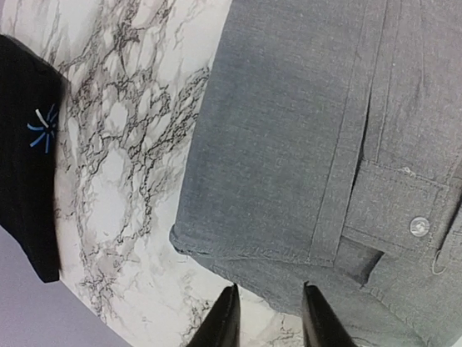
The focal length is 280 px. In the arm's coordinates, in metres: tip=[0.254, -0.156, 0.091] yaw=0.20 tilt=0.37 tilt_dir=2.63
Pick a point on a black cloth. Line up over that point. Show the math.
Black cloth: pixel (28, 84)
Spot straight below the gripper: (309, 211)
Error right in the picture ≈ -0.251 m
Error up in the picture ≈ 0.101 m
Picture right, in the arm's axes = (cos(yaw), sin(yaw)) = (cos(0.20), sin(0.20)) = (0.980, 0.199)
Picture up, in the arm's axes = (-sin(yaw), cos(yaw)) = (-0.199, 0.980)
Move = error right · picture right + error up · picture up = -0.251 · (0.980, 0.199) + 0.101 · (-0.199, 0.980) = (-0.266, 0.049) m
New position = tip + move = (0.254, -0.156) + (-0.266, 0.049) = (-0.012, -0.107) m
Length of the move = √((-0.266)² + 0.049²) = 0.270 m
Lined up before the move (within 0.02 m)? 0.270 ≥ 0.02, so no
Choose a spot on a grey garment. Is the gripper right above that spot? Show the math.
Grey garment: pixel (365, 111)
Spot straight below the gripper: (309, 211)
Error right in the picture ≈ 0.032 m
Error up in the picture ≈ 0.063 m
Picture right, in the arm's axes = (cos(yaw), sin(yaw)) = (cos(0.20), sin(0.20)) = (0.980, 0.199)
Picture up, in the arm's axes = (-sin(yaw), cos(yaw)) = (-0.199, 0.980)
Move = error right · picture right + error up · picture up = 0.032 · (0.980, 0.199) + 0.063 · (-0.199, 0.980) = (0.019, 0.068) m
New position = tip + move = (0.254, -0.156) + (0.019, 0.068) = (0.273, -0.088) m
Length of the move = √(0.019² + 0.068²) = 0.071 m
Lined up (within 0.02 m)? 0.071 ≥ 0.02, so no
